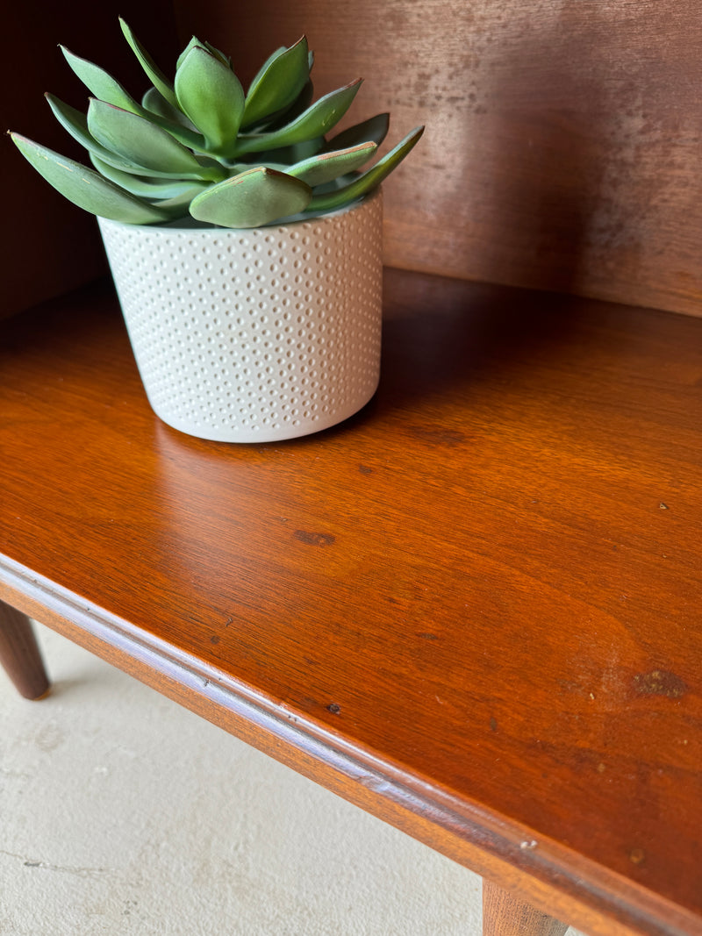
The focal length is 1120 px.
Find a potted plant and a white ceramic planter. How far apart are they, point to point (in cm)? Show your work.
Potted plant: at (235, 237), depth ≈ 50.7 cm
White ceramic planter: at (253, 320), depth ≈ 52.8 cm
Difference across the image ≈ 3.6 cm
Depth difference = 52.8 − 50.7 = 2.1 cm
Distance = √(difference across the image² + depth difference²) = √(3.6² + 2.1²) = 4.2 cm
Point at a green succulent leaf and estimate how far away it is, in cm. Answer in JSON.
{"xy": [87, 185], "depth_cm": 49.8}
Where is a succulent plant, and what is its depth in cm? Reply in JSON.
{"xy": [215, 142], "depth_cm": 52.6}
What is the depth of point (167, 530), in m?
0.53
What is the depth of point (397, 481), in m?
0.55
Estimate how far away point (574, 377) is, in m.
0.63
